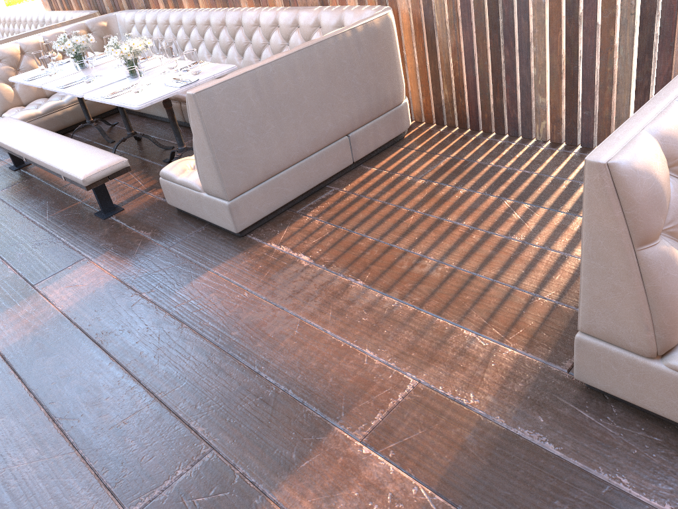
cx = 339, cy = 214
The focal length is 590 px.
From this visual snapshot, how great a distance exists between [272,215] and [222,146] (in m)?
0.55

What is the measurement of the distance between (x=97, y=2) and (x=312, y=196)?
16.6 feet

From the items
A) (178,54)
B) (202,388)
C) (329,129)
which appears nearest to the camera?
(202,388)

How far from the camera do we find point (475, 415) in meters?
1.94

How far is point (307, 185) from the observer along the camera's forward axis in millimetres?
3509

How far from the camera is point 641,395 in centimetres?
176

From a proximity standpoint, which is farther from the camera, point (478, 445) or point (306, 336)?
point (306, 336)

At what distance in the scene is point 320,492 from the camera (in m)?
1.80

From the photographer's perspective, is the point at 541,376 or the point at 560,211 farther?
the point at 560,211

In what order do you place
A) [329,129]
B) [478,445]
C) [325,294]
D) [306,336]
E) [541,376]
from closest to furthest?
[478,445], [541,376], [306,336], [325,294], [329,129]

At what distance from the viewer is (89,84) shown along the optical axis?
433 centimetres

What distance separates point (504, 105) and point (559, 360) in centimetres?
206

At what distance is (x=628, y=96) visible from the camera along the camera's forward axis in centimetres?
314

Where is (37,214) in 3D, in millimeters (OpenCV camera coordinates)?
(-2119, -4, 4116)

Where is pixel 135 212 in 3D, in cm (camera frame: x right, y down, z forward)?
(-133, -2, 384)

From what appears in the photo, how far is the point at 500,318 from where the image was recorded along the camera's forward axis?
233 cm

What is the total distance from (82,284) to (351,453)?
1940mm

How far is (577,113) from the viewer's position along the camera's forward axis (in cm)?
339

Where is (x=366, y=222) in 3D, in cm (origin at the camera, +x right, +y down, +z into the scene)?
(15, 4, 318)

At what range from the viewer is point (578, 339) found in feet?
6.03

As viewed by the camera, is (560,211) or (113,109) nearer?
(560,211)

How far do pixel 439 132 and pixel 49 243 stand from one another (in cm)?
265

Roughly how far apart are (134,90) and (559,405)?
314cm
